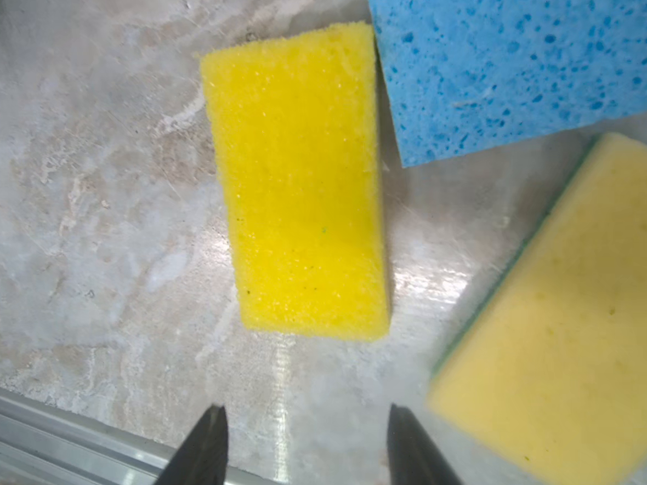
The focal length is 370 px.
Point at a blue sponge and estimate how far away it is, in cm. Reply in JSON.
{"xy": [606, 19], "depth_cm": 10.9}
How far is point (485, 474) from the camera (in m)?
0.176
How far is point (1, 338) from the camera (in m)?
0.274
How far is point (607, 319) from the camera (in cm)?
12.3
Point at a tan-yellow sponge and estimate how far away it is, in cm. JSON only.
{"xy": [628, 309], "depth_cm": 12.0}
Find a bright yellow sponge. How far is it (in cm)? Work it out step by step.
Location: (300, 185)
Edge pixels: (286, 38), (310, 335)
Apparent span = √((310 - 286)² + (335 - 38)²) = 298 px
True span ≈ 11.4 cm
Depth = focal length · true span / apparent span = 370 · 11.4 / 298 = 14.2 cm
